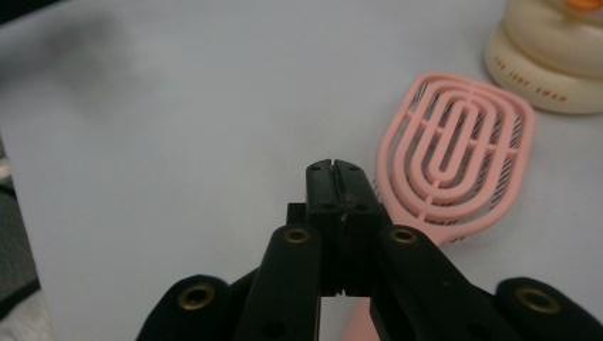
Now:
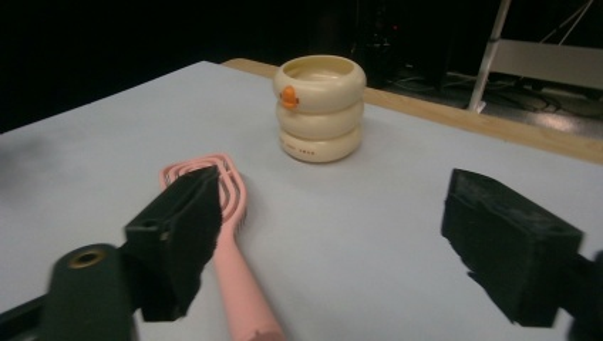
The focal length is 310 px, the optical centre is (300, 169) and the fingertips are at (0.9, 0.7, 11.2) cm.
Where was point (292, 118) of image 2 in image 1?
[560, 30]
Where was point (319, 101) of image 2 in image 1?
out of view
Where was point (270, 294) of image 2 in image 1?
out of view
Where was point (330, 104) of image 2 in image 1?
out of view
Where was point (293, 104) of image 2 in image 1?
[594, 4]
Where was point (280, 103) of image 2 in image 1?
out of view
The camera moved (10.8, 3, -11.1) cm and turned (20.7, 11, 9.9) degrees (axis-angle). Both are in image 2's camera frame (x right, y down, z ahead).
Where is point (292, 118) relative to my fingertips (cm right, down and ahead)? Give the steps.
Same point in image 1: (560, 30)
Lens distortion: small
Without the rotation = (560, 30) rotated by (-20.7, -11, -9.9) degrees = (441, 130)
Shift in x = 441 - 292 = 149 px
Pixels from centre = 441 - 300 = 141 px
Depth = (focal length * move right - pixels from centre * move ahead) / shift = (310 * 10.8 - 141 * (-11.1)) / 149 = (3348 - (-1565.1)) / 149 = 4913.1 / 149 = 33.0 cm
Right of the camera = (x - centre x) * depth / focal length = (292 - 300) * 33.0 / 310 = -0.9 cm
Down from the camera = (y - centre y) * depth / focal length = (118 - 169) * 33.0 / 310 = -5.4 cm
From the fingertips = (right, down, depth) - fingertips = (-0.9, -5.4, 33.0) - (0.9, 0.7, 11.2) = (-1.8, -6.1, 21.8) cm
Is that point where the fingertips would close? no
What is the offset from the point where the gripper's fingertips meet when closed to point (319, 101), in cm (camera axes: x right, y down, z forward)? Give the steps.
Same point in image 1: out of view, so can't triangulate
Estimated depth ~ 30.9 cm
Right of the camera = (x - centre x) * depth / focal length = (319 - 300) * 30.9 / 310 = 1.9 cm
Down from the camera = (y - centre y) * depth / focal length = (101 - 169) * 30.9 / 310 = -6.8 cm
From the fingertips = (right, down, depth) - fingertips = (1.9, -6.8, 30.9) - (0.9, 0.7, 11.2) = (1.0, -7.5, 19.7) cm
Is that point where the fingertips would close? no
